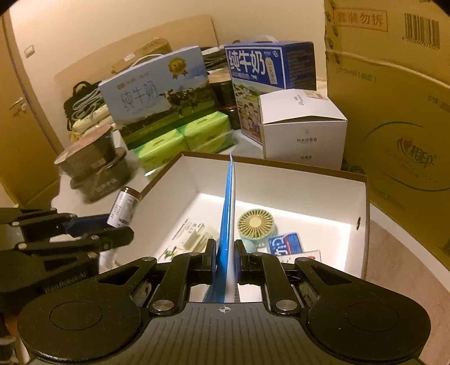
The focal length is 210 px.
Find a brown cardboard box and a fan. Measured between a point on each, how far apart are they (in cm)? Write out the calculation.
Brown cardboard box: pixel (158, 46), depth ≈ 109.9 cm
Fan: pixel (256, 223), depth ≈ 34.2 cm
Difference across the image ≈ 114.8 cm
Depth difference = 109.9 - 34.2 = 75.7 cm
Total distance = √(difference across the image² + depth difference²) = √(114.8² + 75.7²) = 137.5 cm
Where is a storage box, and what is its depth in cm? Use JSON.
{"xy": [303, 128], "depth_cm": 27.8}
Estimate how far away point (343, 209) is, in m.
0.311
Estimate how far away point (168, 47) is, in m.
1.130
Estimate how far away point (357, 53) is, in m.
0.219
